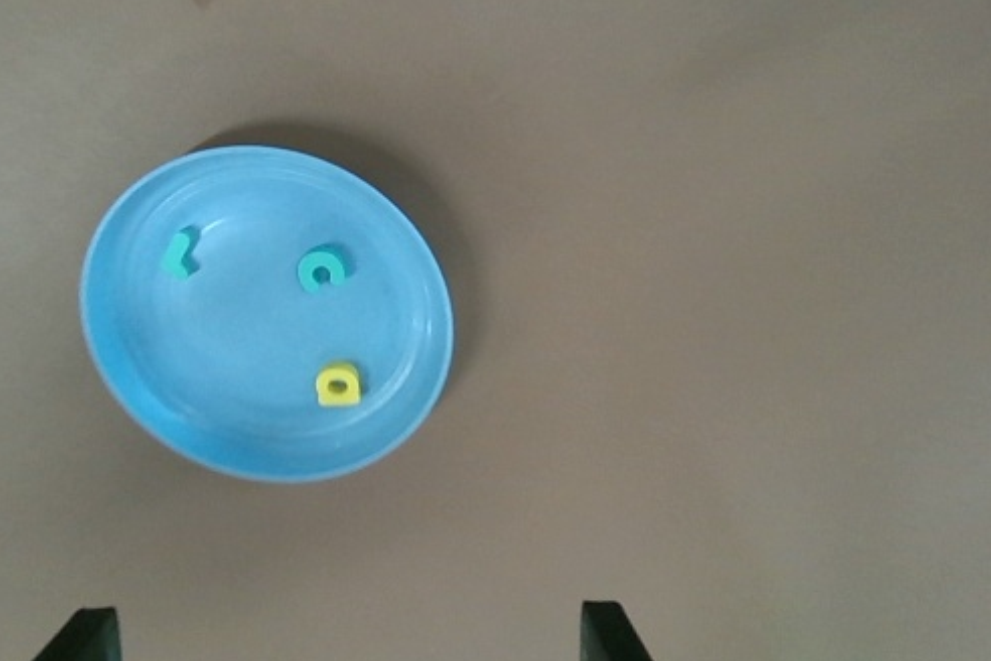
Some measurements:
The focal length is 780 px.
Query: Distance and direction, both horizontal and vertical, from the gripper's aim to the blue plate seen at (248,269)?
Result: left 7.4 cm, up 7.1 cm
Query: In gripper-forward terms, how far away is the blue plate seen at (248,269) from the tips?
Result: 26.3 cm
